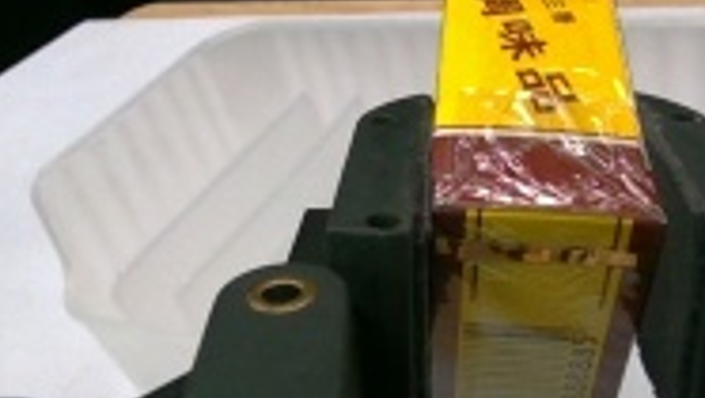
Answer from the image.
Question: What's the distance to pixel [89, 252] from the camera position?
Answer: That's 12.6 inches.

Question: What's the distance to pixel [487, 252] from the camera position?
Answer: That's 3.2 inches.

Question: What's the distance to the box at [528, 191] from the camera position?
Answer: That's 3.1 inches.

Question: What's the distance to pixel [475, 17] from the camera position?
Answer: That's 4.2 inches.

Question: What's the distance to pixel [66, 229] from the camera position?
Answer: That's 12.3 inches.

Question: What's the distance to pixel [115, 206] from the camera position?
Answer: That's 12.9 inches.

